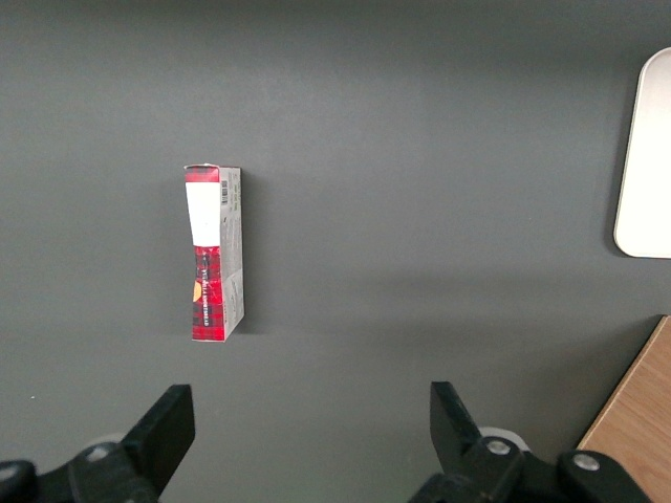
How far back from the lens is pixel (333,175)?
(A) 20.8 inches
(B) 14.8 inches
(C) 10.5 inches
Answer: (A) 20.8 inches
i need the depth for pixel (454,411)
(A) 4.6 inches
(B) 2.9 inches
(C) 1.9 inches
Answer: (A) 4.6 inches
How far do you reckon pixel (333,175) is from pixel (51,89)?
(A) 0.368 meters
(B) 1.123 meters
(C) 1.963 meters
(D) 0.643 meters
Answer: (A) 0.368 meters
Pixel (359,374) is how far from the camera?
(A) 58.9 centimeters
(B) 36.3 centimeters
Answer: (A) 58.9 centimeters
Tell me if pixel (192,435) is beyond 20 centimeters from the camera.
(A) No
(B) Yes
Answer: (A) No
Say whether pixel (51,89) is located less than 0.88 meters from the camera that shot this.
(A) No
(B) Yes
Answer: (B) Yes
